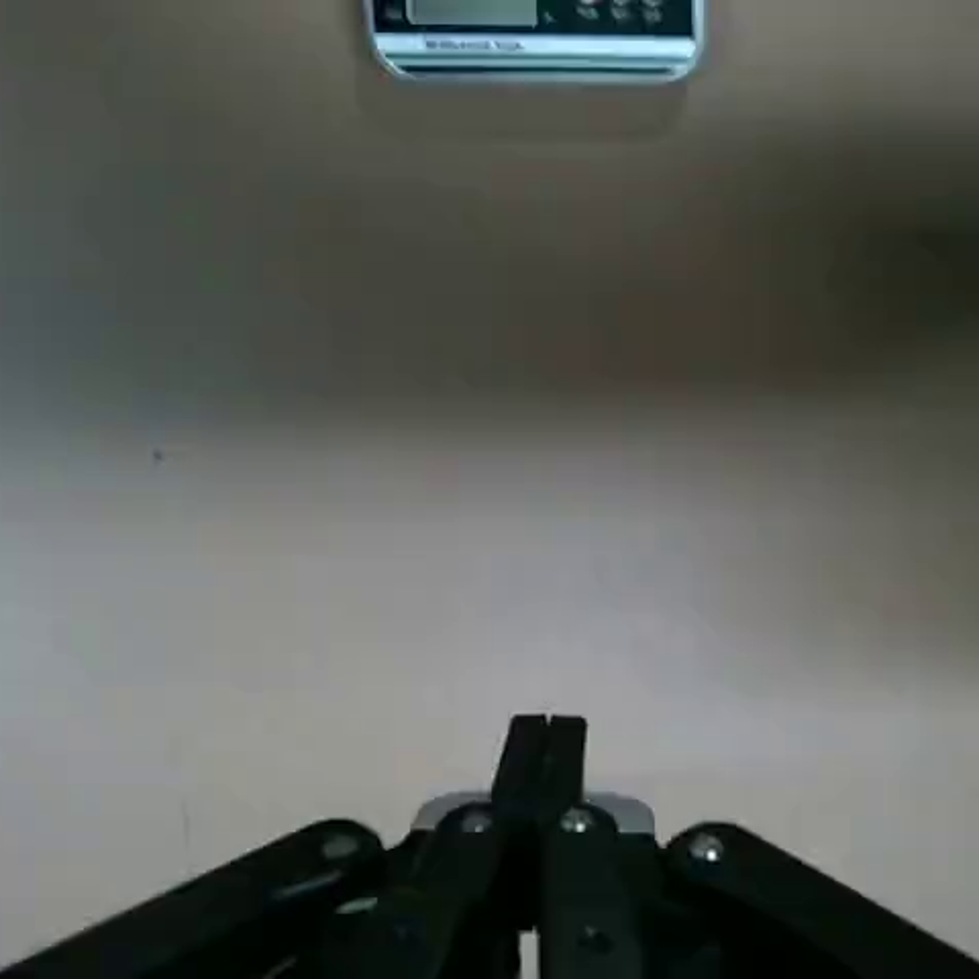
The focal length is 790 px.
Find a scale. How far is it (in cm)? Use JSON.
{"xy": [423, 39], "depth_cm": 33.8}
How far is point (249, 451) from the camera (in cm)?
37.2
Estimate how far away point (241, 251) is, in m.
0.357
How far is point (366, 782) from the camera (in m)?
0.408
